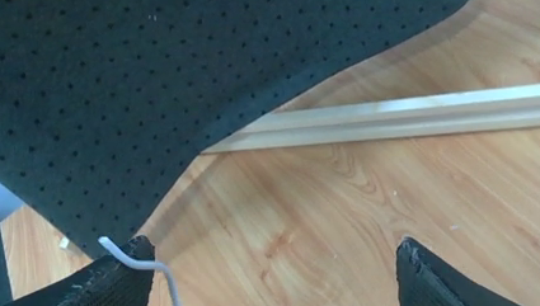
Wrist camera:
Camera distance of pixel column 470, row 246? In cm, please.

42.4

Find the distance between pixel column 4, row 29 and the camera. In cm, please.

40.1

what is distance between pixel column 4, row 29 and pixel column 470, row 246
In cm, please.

38.5

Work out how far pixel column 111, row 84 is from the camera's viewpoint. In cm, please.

47.8

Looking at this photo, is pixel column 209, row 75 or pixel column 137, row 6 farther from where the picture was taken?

pixel column 209, row 75

